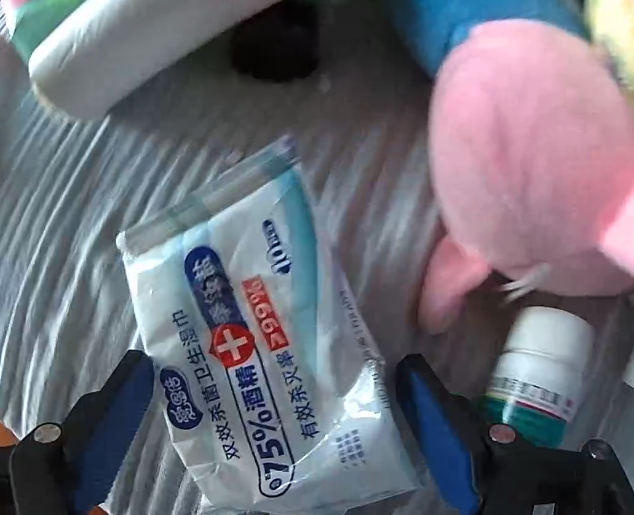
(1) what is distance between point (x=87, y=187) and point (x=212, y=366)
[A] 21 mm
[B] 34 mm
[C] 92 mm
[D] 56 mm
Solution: [C]
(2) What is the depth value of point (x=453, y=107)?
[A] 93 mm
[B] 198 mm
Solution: [A]
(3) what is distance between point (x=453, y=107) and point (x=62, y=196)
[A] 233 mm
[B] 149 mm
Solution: [B]
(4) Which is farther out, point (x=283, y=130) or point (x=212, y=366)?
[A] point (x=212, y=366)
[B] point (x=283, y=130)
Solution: [B]
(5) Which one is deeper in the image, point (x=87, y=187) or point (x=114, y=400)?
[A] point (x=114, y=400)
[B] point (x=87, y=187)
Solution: [B]
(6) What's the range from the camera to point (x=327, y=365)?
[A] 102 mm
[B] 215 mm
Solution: [A]
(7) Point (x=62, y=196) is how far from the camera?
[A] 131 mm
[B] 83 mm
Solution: [A]
